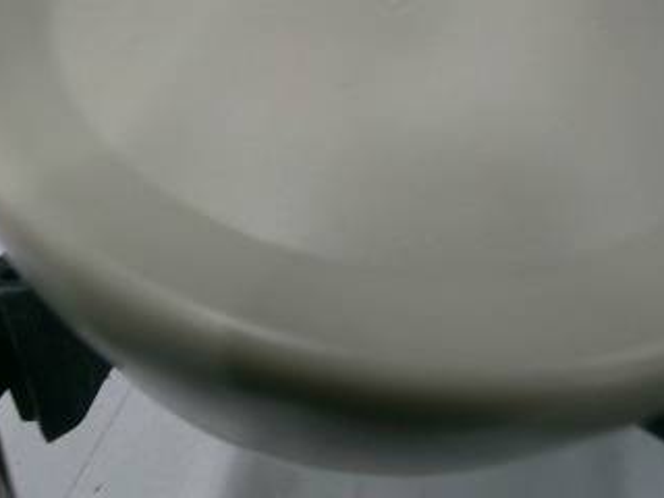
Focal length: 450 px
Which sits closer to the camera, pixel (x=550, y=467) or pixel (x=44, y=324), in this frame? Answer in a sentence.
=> The nearer to the camera, of pixel (x=550, y=467) and pixel (x=44, y=324), is pixel (x=44, y=324).
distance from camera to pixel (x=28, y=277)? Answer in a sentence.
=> The depth of pixel (x=28, y=277) is 7.7 centimetres.
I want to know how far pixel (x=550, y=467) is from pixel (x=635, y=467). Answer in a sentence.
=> The segment joining pixel (x=550, y=467) and pixel (x=635, y=467) has a length of 3.2 centimetres.
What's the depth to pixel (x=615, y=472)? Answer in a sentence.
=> Along the camera's viewing axis, pixel (x=615, y=472) is 16.5 centimetres out.
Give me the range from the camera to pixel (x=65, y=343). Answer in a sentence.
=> The camera sees pixel (x=65, y=343) at a depth of 7.5 centimetres.
